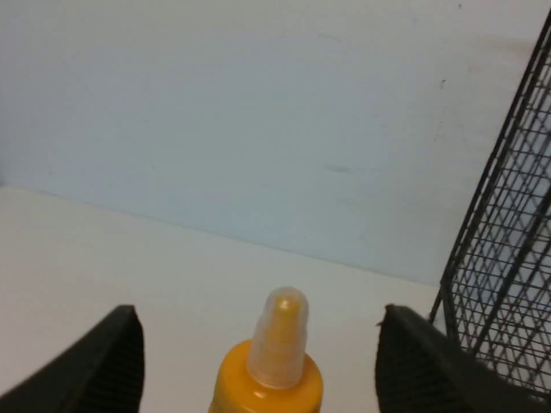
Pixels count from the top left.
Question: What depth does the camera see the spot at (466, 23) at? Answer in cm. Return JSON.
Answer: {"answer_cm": 32.2}

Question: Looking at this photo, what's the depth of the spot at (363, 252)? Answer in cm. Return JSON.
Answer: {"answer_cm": 42.9}

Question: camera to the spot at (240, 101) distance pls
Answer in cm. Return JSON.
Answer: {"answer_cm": 37.4}

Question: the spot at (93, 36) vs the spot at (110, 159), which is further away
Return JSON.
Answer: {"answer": "spot at (110, 159)"}

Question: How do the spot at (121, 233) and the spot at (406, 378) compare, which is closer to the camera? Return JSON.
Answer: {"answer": "spot at (406, 378)"}

